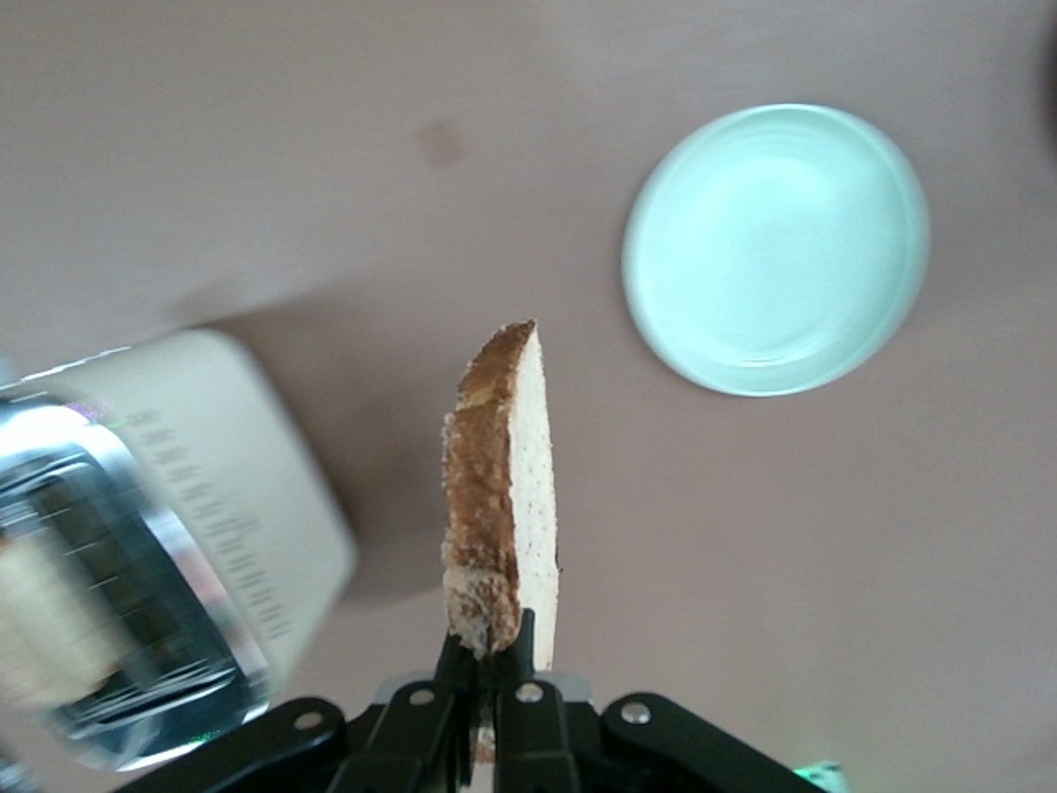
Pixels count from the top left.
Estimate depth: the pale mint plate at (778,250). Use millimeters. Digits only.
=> 460
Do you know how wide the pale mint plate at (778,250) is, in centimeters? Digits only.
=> 22.2
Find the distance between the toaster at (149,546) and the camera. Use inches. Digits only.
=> 14.2
